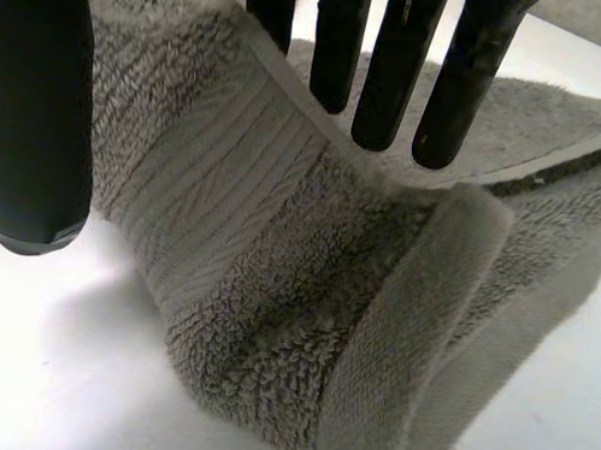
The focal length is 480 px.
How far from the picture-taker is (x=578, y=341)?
18.3 cm

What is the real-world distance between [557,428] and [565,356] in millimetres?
29

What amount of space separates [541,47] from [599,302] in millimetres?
352

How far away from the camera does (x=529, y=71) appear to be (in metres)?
0.401

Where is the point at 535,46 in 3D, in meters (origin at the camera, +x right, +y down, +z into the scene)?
(0.225, -0.172, 0.464)

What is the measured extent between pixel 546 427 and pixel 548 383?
0.016m

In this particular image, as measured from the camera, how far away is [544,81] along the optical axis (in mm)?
393

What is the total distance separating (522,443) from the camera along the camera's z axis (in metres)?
0.150

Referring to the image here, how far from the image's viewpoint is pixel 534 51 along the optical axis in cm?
44.8

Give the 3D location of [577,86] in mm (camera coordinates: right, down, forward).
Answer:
(230, -116, 405)

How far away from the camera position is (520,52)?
1.422 feet

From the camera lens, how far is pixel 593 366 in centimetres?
17.7

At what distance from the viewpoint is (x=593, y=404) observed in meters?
0.165

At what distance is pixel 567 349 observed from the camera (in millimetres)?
178

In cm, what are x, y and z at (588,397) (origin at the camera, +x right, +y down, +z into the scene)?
(9.6, 5.8, 16.7)
